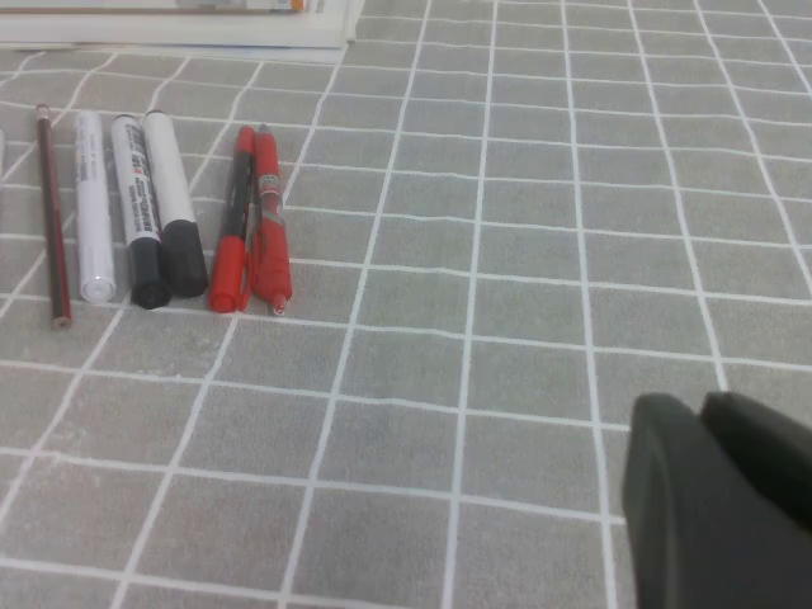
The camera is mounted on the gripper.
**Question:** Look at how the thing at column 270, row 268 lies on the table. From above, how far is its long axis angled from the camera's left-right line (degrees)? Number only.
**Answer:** 80

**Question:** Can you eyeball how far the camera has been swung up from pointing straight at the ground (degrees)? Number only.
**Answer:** 48

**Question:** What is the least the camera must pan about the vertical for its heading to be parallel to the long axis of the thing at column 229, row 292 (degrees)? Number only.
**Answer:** 4

